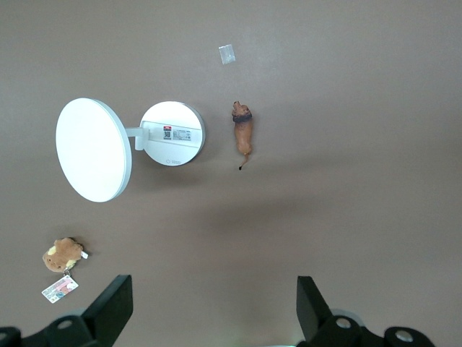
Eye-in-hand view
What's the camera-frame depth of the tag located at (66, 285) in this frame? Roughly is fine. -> About 25 inches.
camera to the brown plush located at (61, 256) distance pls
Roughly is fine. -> About 23 inches.
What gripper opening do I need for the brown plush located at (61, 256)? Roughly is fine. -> About 3 inches.
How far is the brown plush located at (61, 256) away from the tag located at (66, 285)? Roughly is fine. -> About 4 inches.
